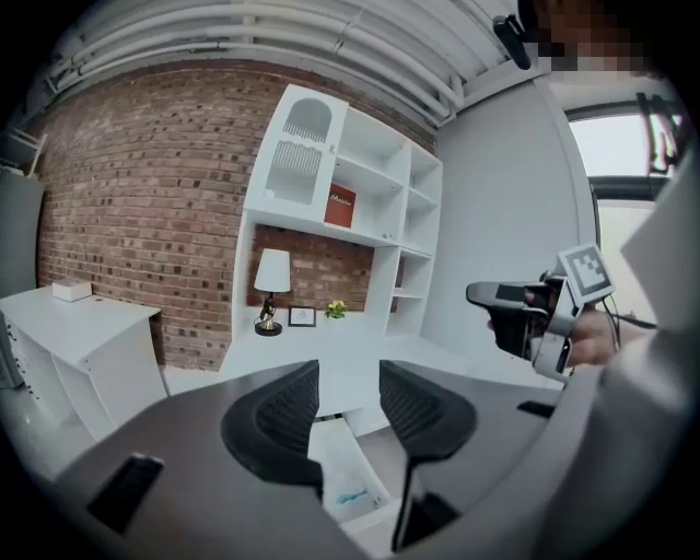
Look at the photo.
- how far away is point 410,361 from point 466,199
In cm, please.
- 125.6 cm.
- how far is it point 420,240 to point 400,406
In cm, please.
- 110.0 cm.
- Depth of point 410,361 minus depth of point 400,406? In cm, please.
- 57.9 cm.
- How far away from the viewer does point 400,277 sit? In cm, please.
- 121.8 cm.
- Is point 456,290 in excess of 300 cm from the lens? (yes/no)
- No.
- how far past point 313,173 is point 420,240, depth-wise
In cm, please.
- 44.9 cm.
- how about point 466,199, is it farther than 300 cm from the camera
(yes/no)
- No.
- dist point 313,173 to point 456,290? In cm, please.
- 118.6 cm.
